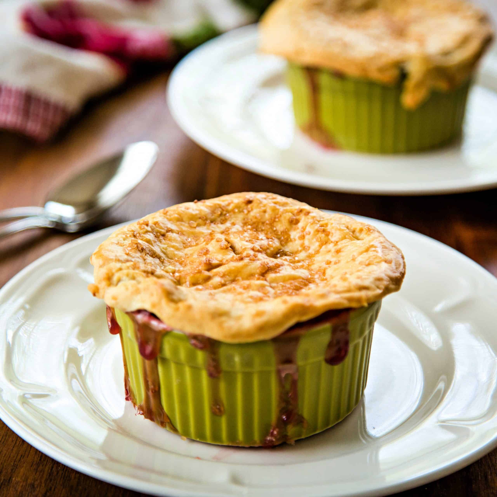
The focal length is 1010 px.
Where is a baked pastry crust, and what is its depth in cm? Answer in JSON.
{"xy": [245, 267], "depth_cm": 34.7}
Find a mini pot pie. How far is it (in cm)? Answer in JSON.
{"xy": [245, 314], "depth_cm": 31.6}
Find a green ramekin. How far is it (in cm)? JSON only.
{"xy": [249, 382], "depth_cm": 33.1}
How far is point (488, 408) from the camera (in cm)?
33.9
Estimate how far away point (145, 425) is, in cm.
34.8
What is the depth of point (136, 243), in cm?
35.6
